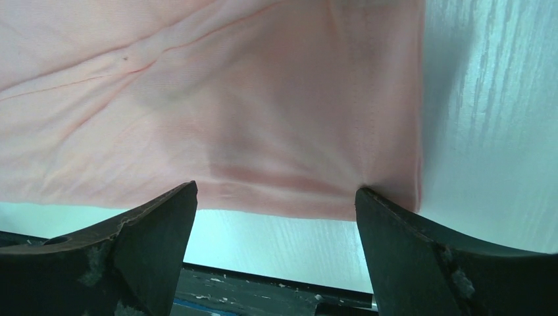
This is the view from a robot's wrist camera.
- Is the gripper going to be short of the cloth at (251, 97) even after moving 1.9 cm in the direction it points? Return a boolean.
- True
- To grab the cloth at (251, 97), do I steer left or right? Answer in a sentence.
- With respect to the fingers, the cloth at (251, 97) is located on the left.
